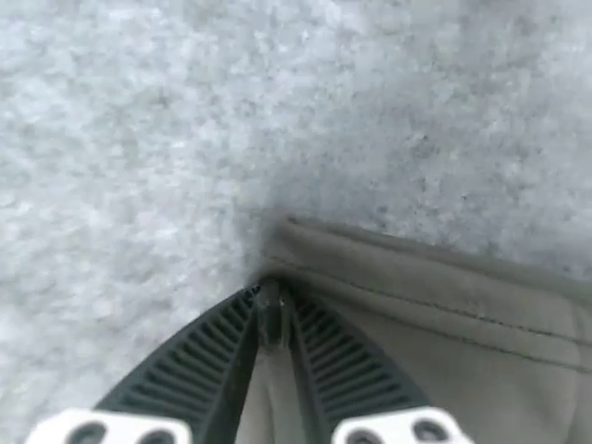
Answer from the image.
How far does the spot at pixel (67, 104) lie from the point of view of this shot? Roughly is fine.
111 mm
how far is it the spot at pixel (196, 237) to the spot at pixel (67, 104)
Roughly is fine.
49 mm
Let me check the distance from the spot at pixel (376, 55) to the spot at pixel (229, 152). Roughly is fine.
48 mm
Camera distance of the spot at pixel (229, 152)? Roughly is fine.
116 mm
